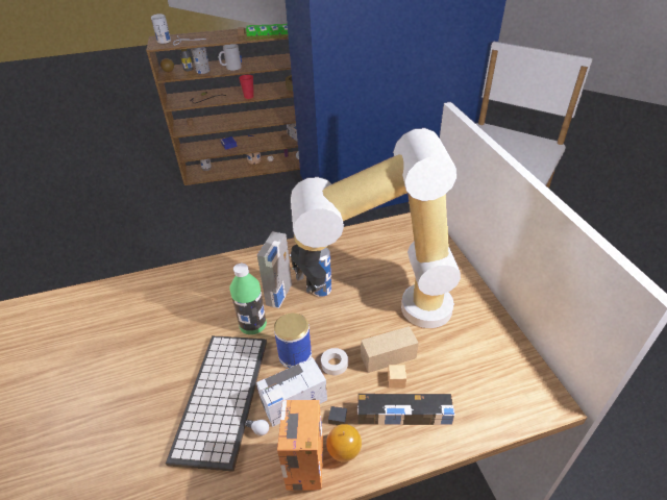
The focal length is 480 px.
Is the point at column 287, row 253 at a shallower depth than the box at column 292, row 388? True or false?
False
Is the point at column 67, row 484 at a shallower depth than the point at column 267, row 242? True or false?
True
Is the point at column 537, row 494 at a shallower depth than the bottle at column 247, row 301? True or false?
False
